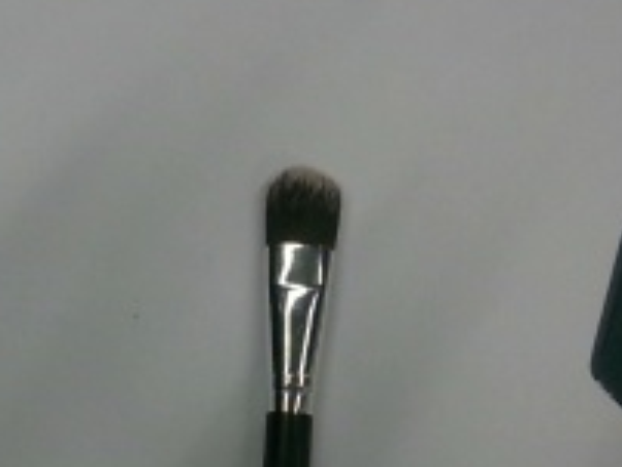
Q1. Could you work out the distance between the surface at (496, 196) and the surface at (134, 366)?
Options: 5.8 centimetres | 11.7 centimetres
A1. 11.7 centimetres

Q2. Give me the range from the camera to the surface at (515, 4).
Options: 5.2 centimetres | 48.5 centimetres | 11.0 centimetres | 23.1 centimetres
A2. 23.1 centimetres

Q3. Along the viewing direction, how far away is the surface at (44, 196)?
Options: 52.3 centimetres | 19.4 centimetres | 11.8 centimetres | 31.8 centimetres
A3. 19.4 centimetres

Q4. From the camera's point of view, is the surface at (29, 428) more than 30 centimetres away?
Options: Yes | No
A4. No

